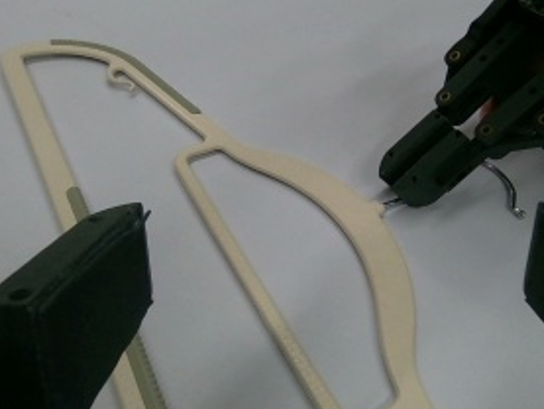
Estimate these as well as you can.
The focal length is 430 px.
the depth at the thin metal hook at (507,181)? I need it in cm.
22.0
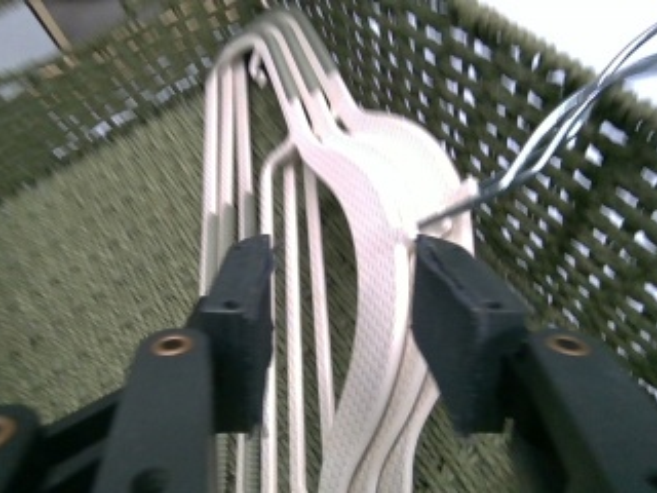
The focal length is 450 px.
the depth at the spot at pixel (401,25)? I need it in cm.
18.6
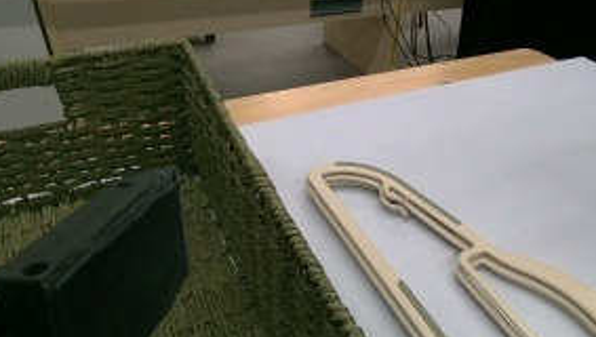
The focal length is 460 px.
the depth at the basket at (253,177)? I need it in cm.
22.2
